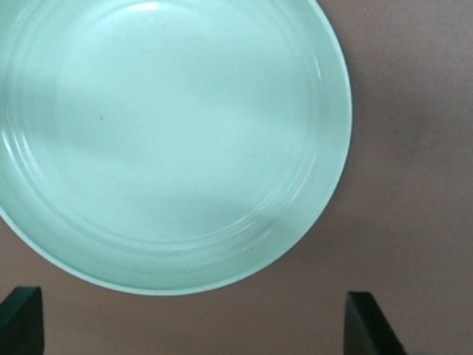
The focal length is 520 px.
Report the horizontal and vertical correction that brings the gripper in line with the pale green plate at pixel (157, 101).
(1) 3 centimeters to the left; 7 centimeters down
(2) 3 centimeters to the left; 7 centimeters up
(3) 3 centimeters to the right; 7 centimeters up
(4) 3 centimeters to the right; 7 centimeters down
(2) 3 centimeters to the left; 7 centimeters up
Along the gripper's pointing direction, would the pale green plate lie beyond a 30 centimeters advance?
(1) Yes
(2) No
(2) No
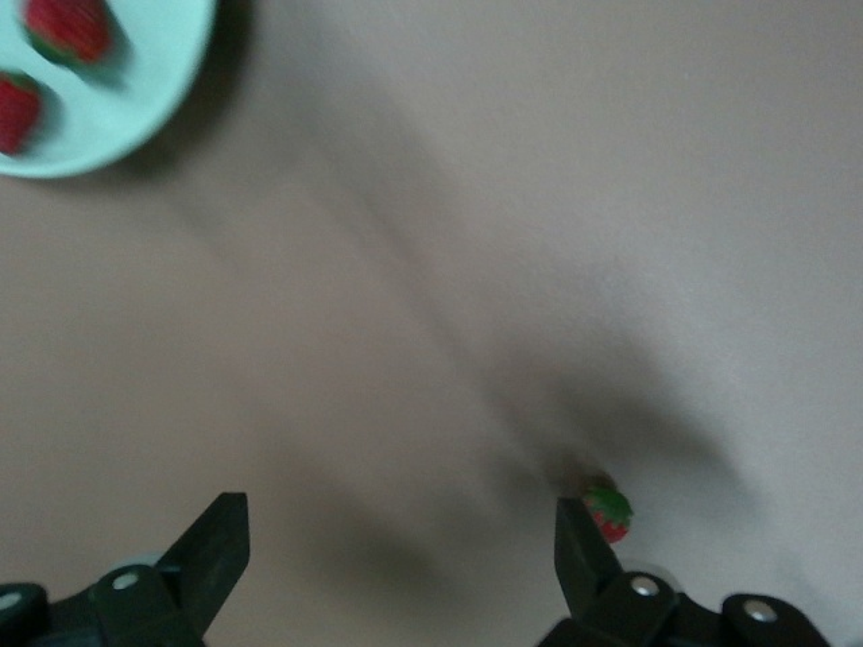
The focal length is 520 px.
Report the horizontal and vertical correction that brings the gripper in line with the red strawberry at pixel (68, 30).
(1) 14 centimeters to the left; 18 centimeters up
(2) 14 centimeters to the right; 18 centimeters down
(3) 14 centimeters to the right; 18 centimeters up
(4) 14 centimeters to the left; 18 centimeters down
(1) 14 centimeters to the left; 18 centimeters up
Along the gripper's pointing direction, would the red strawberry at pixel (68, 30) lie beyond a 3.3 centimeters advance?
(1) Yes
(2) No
(1) Yes
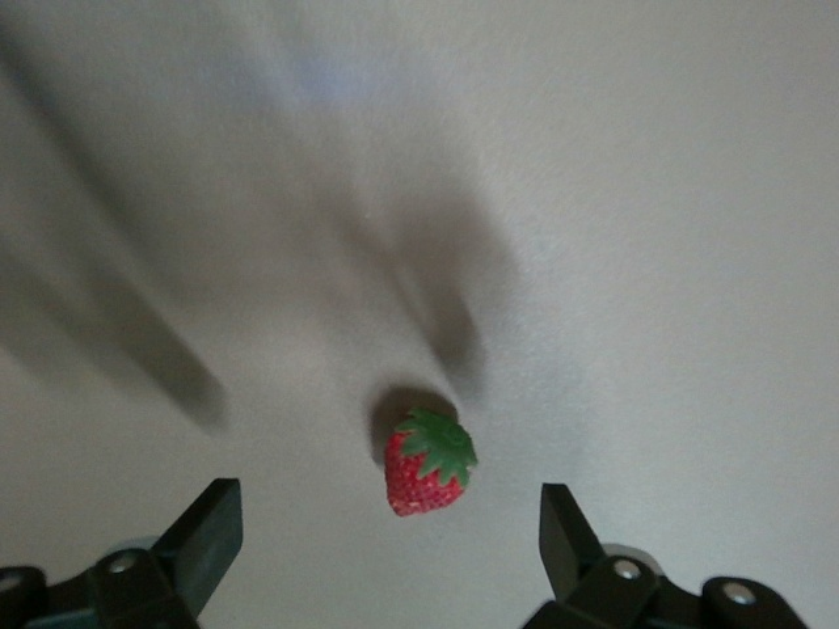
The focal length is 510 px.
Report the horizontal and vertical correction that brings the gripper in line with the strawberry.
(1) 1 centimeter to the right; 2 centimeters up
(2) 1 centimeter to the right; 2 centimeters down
(1) 1 centimeter to the right; 2 centimeters up
